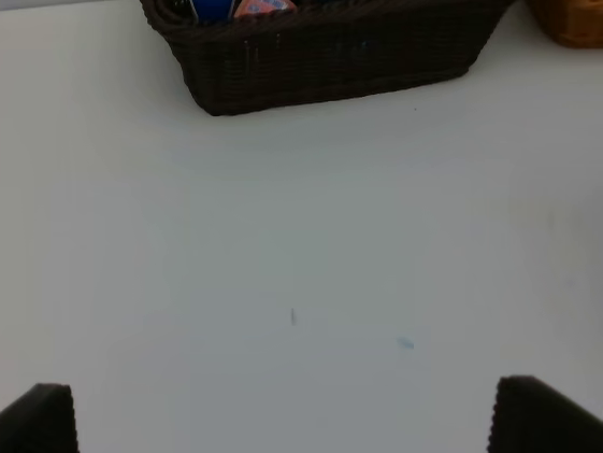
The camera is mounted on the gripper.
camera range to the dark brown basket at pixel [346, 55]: 46.6 cm
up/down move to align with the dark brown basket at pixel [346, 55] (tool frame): 1.6 cm up
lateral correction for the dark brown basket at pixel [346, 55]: Right
